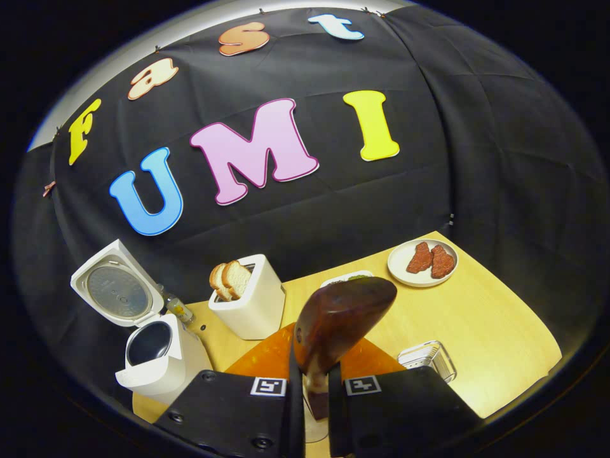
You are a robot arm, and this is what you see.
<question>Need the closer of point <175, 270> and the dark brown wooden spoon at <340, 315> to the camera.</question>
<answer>dark brown wooden spoon at <340, 315></answer>
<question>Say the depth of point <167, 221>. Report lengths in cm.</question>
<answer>61.8</answer>
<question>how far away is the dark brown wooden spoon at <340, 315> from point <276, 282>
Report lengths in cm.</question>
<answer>52.1</answer>
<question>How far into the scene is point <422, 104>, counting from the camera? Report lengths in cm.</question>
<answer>57.0</answer>
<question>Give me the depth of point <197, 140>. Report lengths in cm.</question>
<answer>53.6</answer>
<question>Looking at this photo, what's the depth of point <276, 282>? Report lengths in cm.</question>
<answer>55.4</answer>
